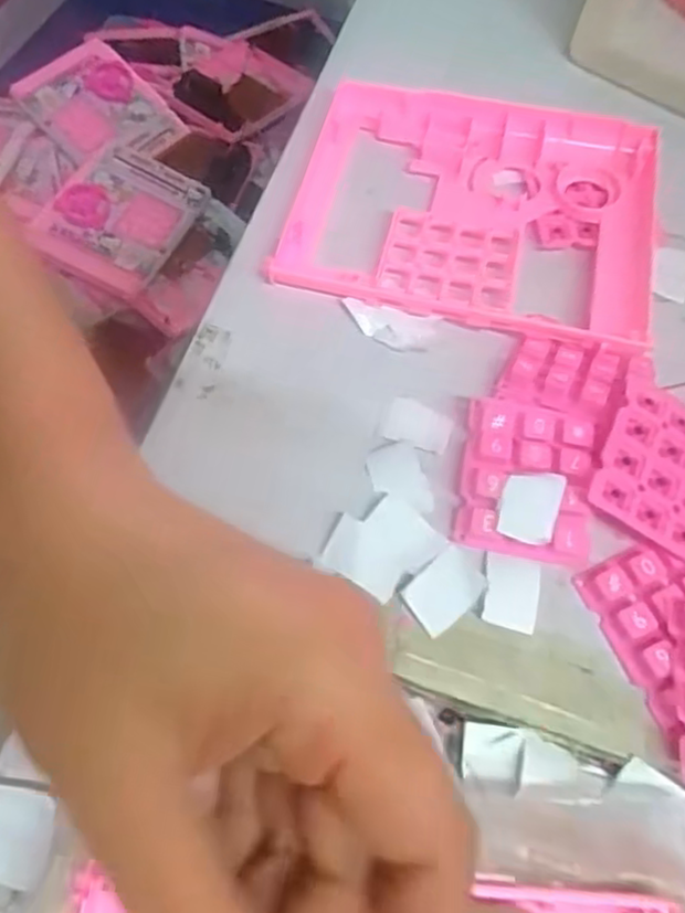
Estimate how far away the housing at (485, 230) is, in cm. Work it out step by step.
Endpoints: (296, 190), (655, 243)
Actual span ≈ 17.2 cm
Apparent span = √((655 - 296)² + (243 - 190)²) = 363 px
Focal length ≈ 770 px
Depth = focal length × actual span / apparent span = 770 × 17.2 / 363 = 36.5 cm
